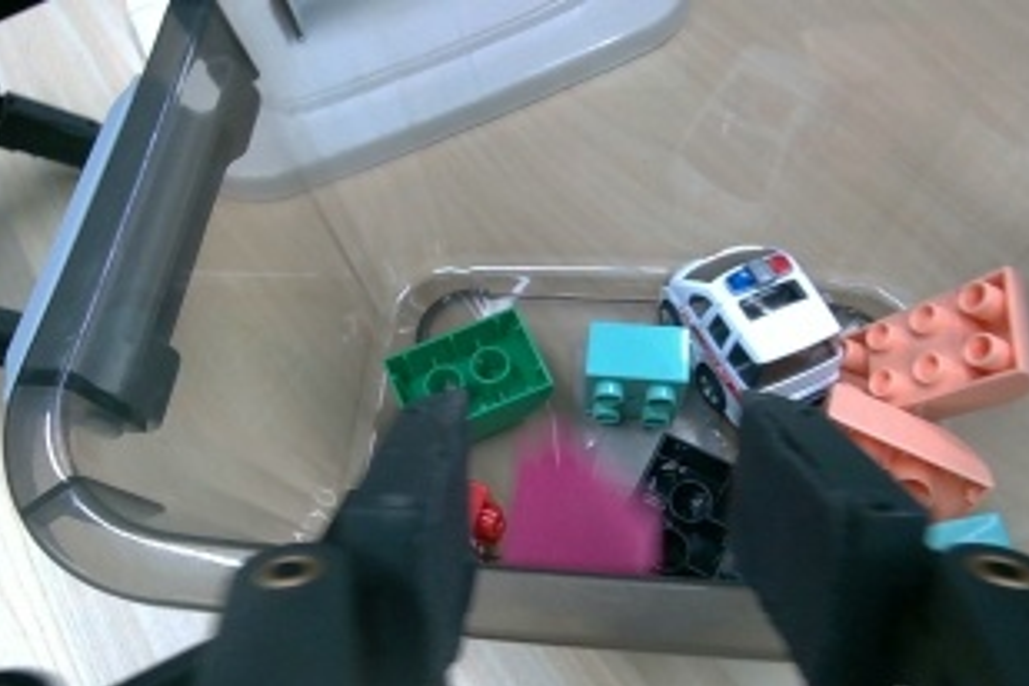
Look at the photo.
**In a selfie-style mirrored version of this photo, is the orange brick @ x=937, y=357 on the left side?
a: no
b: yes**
b

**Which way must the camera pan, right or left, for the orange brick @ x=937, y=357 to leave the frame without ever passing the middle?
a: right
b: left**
b

